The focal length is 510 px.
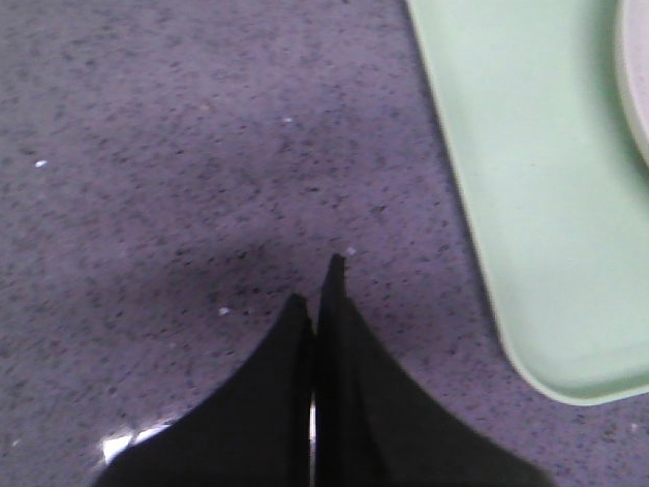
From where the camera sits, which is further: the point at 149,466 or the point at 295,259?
the point at 295,259

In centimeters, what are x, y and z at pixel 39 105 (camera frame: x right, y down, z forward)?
(-13.0, -6.3, 23.1)

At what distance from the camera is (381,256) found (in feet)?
0.775

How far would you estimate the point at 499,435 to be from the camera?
0.756 feet

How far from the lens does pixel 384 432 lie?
68 millimetres

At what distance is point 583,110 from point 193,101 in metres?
0.191

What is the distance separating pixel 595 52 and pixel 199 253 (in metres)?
0.220

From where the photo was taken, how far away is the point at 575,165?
0.811ft

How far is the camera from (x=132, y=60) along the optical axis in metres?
0.236

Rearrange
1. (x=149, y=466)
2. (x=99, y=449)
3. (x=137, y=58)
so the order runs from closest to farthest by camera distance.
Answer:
(x=149, y=466), (x=99, y=449), (x=137, y=58)

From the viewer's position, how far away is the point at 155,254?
0.747 feet

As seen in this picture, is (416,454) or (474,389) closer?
(416,454)

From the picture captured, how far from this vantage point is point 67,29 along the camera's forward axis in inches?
9.26

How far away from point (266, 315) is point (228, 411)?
157 mm

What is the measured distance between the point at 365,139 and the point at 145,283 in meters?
0.121

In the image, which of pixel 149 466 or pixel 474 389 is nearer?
pixel 149 466

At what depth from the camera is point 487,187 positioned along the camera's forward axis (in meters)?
0.243

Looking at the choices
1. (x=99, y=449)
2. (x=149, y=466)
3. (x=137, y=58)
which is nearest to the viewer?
(x=149, y=466)

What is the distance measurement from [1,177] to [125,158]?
53 mm

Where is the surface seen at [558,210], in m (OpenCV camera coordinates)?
(0.112, -0.016, 0.244)

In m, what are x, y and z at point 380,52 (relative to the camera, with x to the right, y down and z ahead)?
(0.028, -0.095, 0.247)

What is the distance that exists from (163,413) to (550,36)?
255 mm

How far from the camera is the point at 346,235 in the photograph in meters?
0.236
